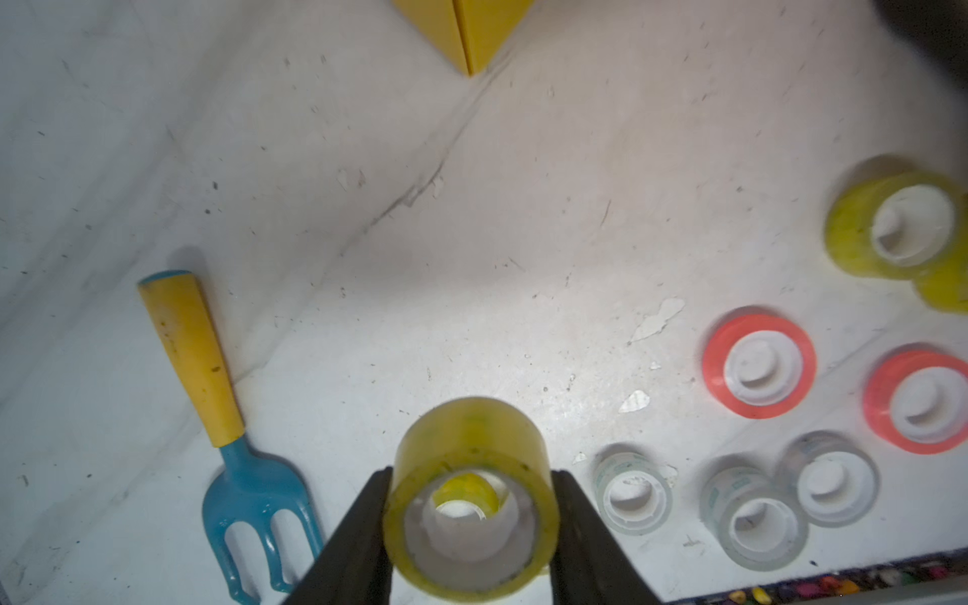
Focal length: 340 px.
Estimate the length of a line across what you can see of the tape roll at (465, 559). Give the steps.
Real span ≈ 3.6 cm
Edges: (385, 510), (552, 489)
Apparent span = sqrt((552 - 385)^2 + (510 - 489)^2) = 168 px
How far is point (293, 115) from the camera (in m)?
0.195
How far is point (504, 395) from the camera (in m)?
0.205
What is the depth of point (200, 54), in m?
0.195
